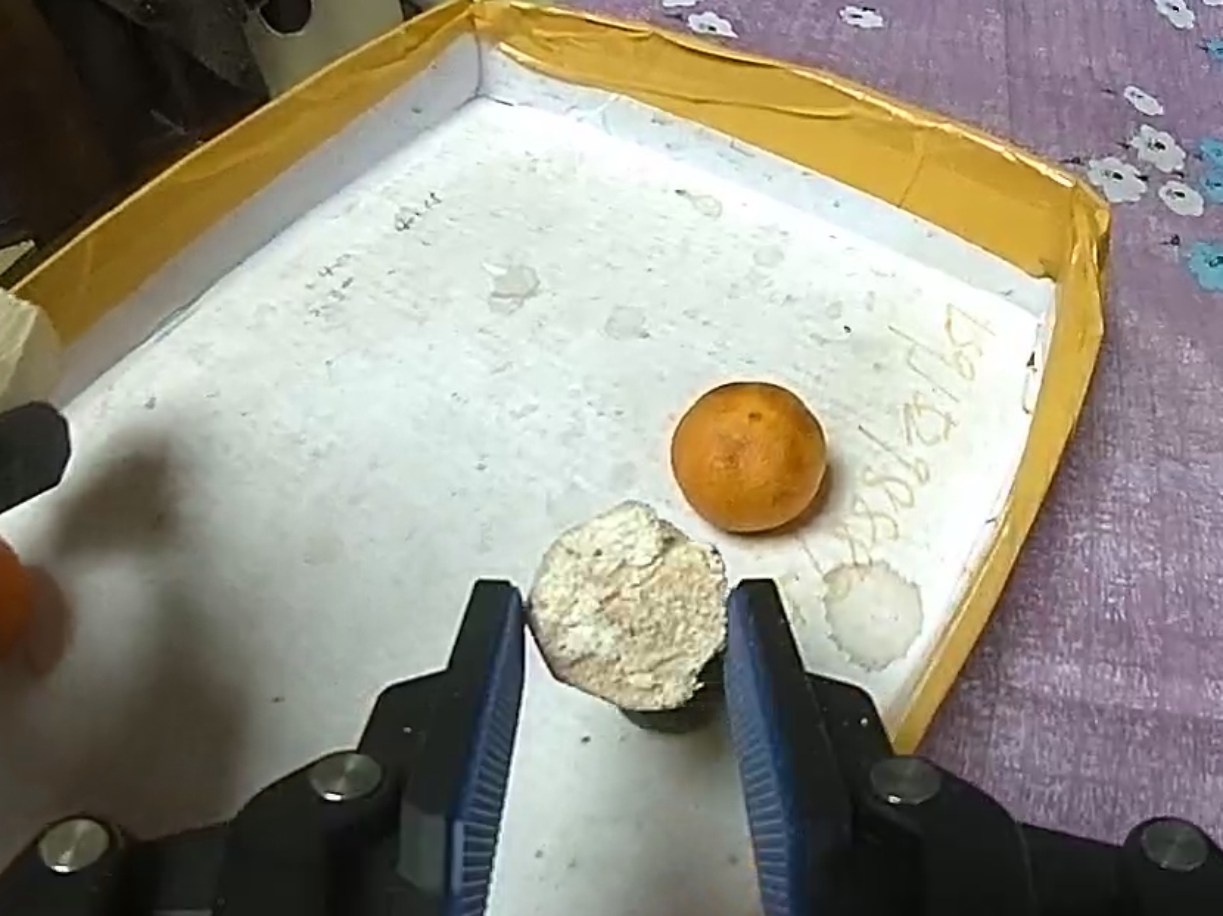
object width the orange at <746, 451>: 31 mm
